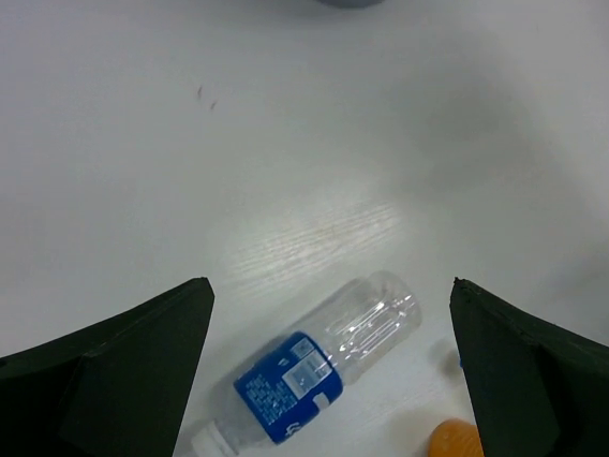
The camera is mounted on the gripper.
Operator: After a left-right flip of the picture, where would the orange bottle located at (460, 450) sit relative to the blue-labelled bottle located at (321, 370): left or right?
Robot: Left.
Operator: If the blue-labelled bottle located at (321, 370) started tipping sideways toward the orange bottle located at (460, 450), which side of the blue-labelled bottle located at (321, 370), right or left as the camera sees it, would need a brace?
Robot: Right.
